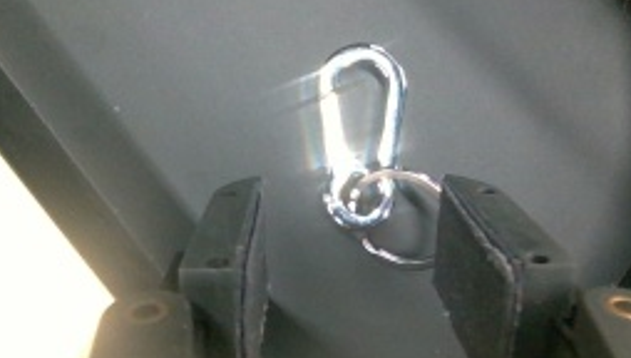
- the silver carabiner near [358, 125] to the point at [274, 354] straight line: 6.8 cm.
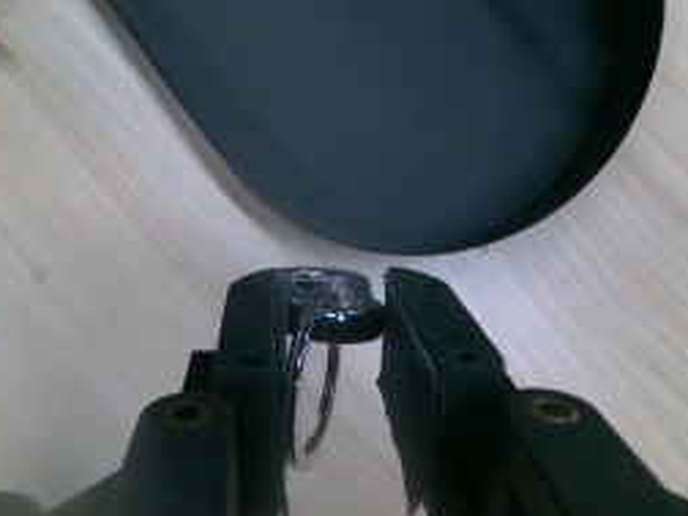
- the black oval tray near [410, 80] to the point at [667, 465] straight line: 17.3 cm.
